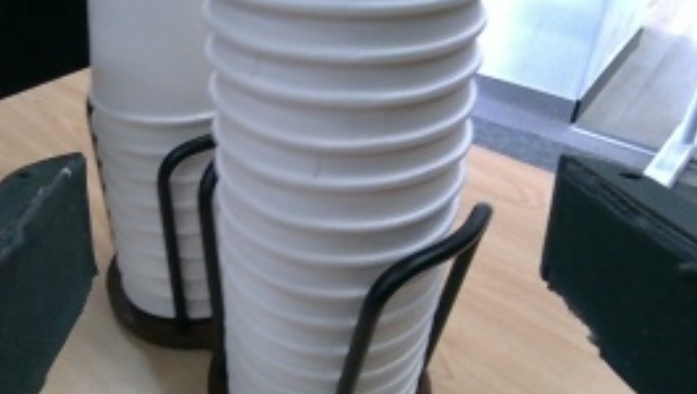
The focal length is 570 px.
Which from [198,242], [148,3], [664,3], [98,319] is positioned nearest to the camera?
[148,3]

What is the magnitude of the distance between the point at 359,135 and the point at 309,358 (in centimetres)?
9.3

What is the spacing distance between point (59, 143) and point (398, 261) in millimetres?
378

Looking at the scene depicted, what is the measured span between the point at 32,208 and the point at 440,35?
0.369ft

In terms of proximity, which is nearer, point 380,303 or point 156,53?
point 380,303

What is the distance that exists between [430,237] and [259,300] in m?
0.064

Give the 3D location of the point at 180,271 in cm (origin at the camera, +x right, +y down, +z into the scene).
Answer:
(-8.3, 3.7, 27.5)

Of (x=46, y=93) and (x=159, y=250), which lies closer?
(x=159, y=250)

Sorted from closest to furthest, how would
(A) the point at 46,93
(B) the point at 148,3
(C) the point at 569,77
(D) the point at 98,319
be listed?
(B) the point at 148,3 < (D) the point at 98,319 < (A) the point at 46,93 < (C) the point at 569,77

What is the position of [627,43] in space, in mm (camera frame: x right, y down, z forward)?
(957, -540, 2097)

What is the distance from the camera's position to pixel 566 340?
1.100 ft

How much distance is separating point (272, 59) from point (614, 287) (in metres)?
0.100

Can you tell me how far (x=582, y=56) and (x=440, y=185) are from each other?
167.1 centimetres

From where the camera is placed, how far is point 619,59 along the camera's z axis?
2064mm

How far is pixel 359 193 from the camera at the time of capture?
170 mm

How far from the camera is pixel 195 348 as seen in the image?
0.305m

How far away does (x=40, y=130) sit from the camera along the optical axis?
469mm

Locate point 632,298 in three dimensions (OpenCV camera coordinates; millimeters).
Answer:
(36, 13, 80)

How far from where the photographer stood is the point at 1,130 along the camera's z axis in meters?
0.465

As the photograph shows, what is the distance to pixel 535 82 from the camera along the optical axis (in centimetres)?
177.4

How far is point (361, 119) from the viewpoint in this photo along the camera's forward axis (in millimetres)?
157

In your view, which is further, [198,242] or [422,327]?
[198,242]

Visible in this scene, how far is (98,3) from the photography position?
8.74 inches
